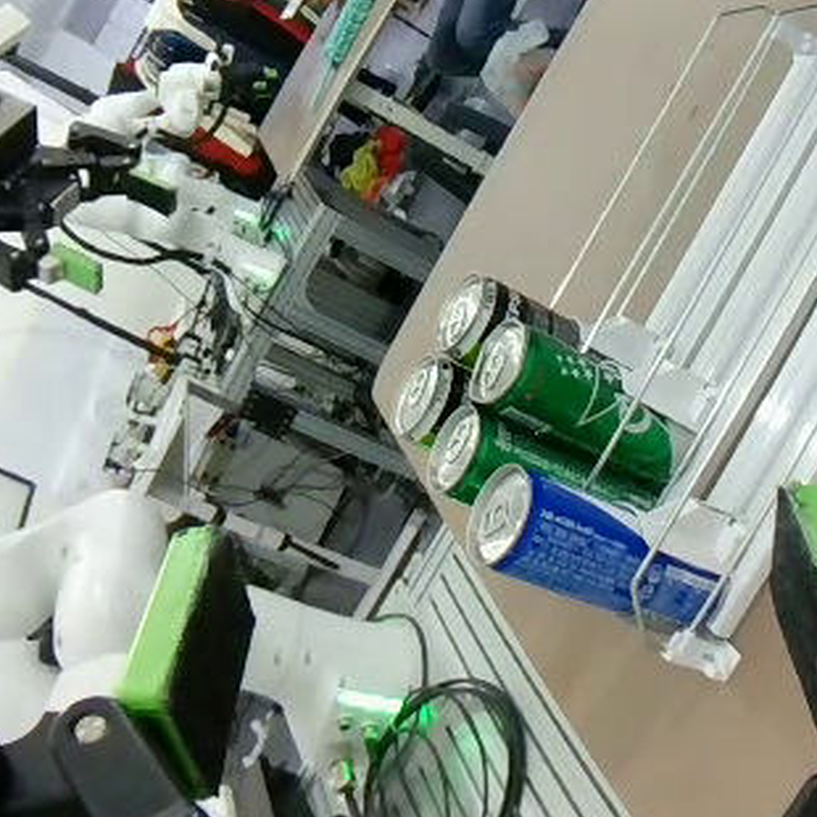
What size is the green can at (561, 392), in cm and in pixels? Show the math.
Real span ≈ 12.9 cm
Edges: (480, 352), (676, 450)
Span in pixels = √((676 - 480)² + (450 - 352)²) = 219 px
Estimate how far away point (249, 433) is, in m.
3.078
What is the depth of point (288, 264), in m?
2.560
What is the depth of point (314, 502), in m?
3.180
